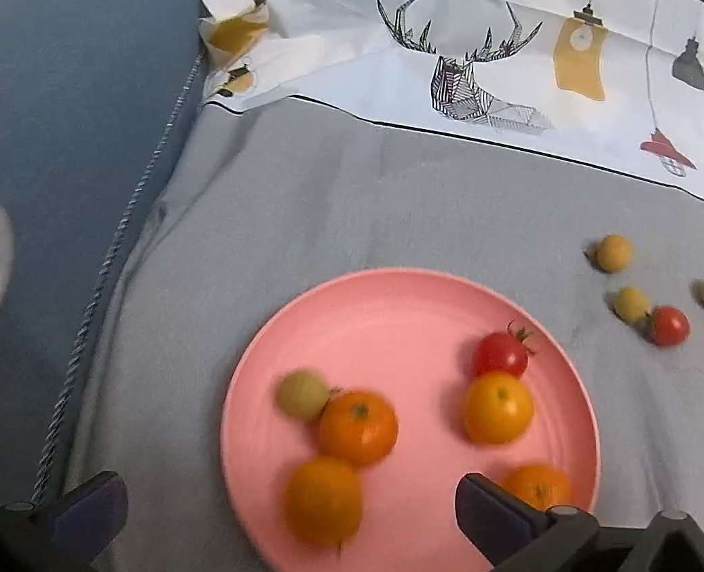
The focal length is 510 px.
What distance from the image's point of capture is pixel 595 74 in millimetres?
509

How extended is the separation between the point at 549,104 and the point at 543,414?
0.358 metres

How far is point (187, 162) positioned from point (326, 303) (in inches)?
7.16

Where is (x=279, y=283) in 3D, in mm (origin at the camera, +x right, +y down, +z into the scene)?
(-44, -2, 307)

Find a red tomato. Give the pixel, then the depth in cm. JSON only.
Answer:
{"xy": [669, 324], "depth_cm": 30.7}

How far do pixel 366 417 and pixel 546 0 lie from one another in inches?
19.55

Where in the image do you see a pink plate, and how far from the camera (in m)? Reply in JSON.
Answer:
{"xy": [377, 309], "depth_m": 0.295}

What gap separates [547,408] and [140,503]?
224mm

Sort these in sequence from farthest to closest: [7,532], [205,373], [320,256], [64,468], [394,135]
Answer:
1. [394,135]
2. [320,256]
3. [205,373]
4. [64,468]
5. [7,532]

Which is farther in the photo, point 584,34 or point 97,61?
point 584,34

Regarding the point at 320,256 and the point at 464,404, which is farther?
the point at 320,256

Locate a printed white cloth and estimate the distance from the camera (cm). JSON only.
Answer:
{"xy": [512, 58], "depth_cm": 50.9}

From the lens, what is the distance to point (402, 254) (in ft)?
1.124

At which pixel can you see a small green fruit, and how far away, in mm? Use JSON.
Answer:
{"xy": [302, 397], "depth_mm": 245}

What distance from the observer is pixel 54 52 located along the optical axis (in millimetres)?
240

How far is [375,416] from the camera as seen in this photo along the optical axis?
0.757ft

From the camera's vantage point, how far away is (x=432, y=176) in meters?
0.397

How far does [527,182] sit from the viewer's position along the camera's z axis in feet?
1.343

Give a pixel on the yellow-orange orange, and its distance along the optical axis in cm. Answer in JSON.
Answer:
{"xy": [499, 409], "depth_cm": 24.1}

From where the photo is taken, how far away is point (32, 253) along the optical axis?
0.194 metres

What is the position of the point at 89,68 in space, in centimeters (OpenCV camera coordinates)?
(-15.2, -13.8, 25.7)

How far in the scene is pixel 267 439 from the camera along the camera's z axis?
238 mm
